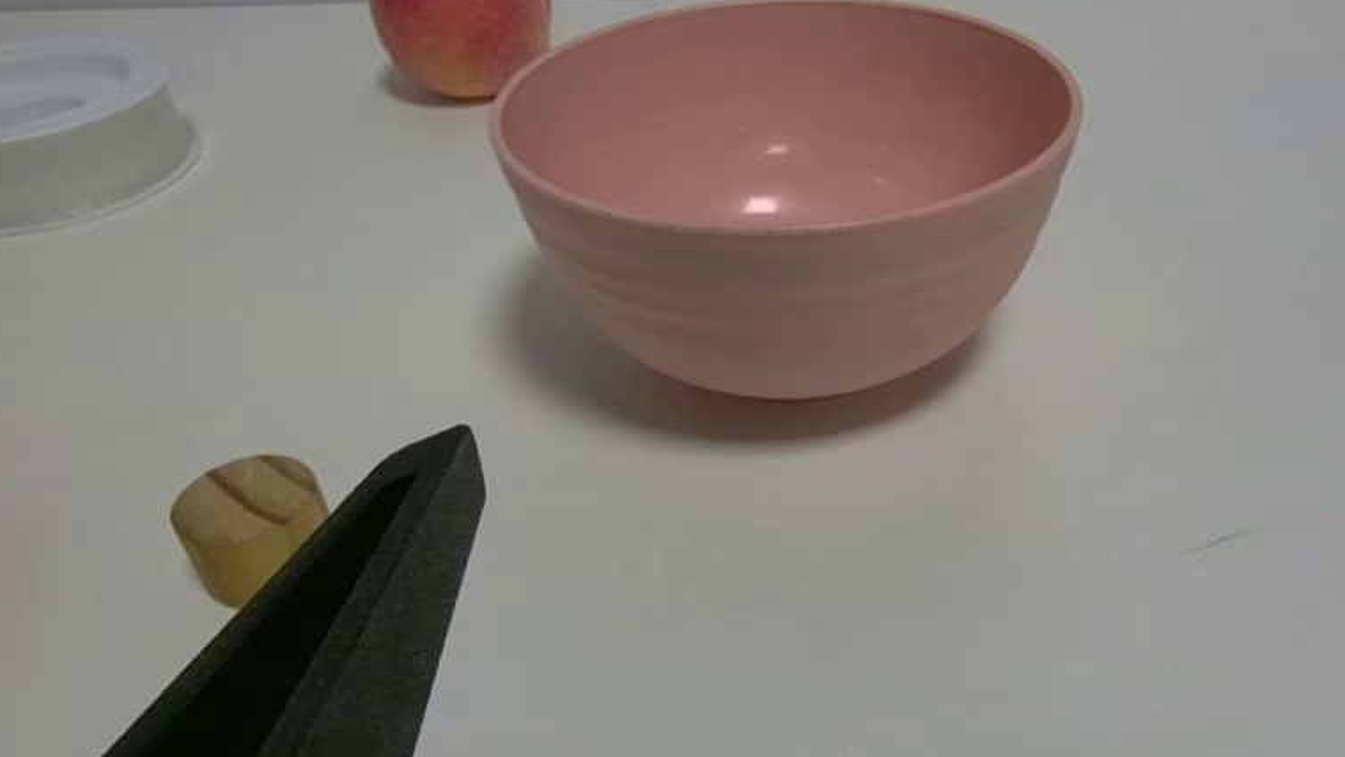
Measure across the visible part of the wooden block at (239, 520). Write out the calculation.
Real span ≈ 3.2 cm
Endpoints: (194, 568), (296, 461)
Span in pixels = √((296 − 194)² + (568 − 461)²) = 148 px
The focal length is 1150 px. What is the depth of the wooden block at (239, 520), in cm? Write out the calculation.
Distance = focal length × real span / span in pixels = 1150 × 3.2 / 148 = 24.9 cm
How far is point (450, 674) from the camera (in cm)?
25.0
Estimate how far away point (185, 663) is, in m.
0.255
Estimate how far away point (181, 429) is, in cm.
32.1
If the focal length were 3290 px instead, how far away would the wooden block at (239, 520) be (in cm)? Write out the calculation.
Distance = focal length × real span / span in pixels = 3290 × 3.2 / 148 = 71.1 cm
